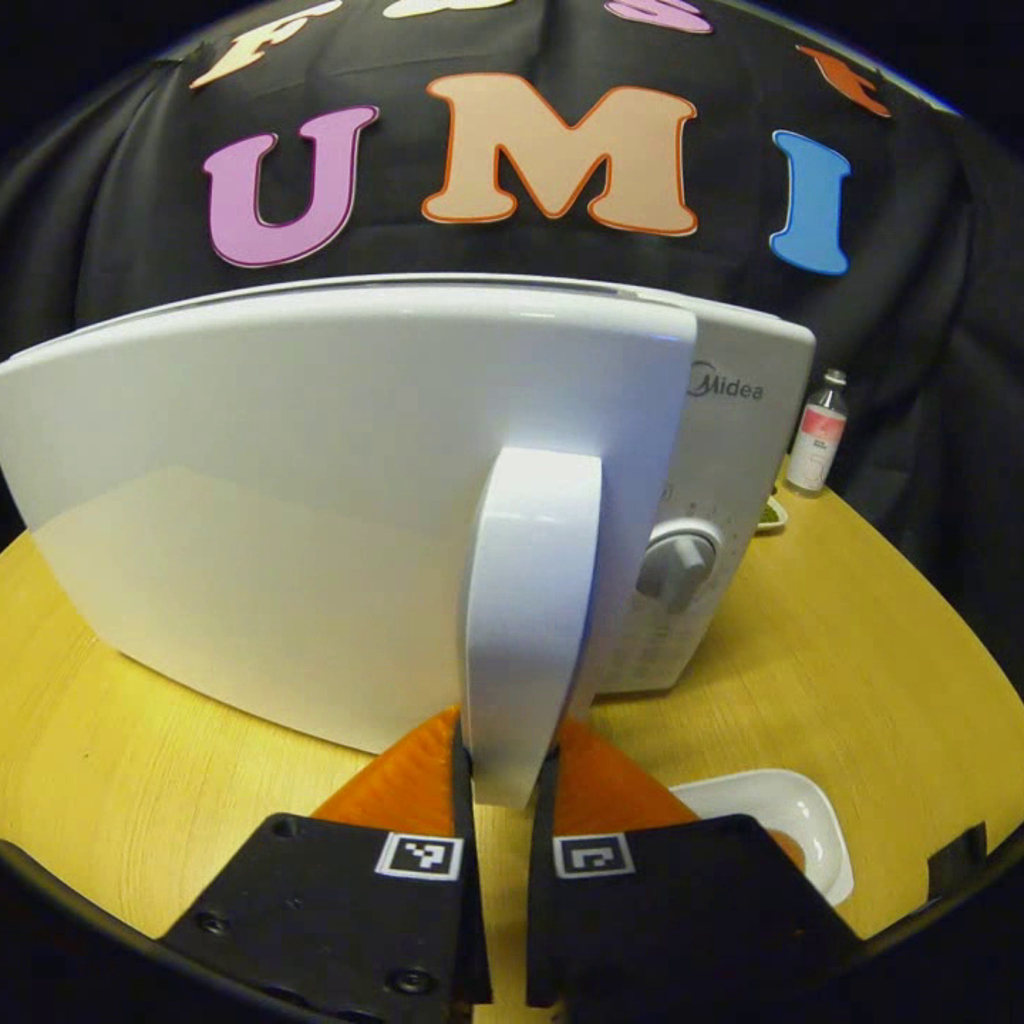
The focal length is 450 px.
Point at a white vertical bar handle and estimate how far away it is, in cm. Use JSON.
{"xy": [531, 612], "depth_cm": 6.8}
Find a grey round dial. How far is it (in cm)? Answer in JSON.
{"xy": [680, 556], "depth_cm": 16.1}
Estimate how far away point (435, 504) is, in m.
0.089
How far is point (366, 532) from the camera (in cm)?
9.5
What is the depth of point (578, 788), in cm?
8.3
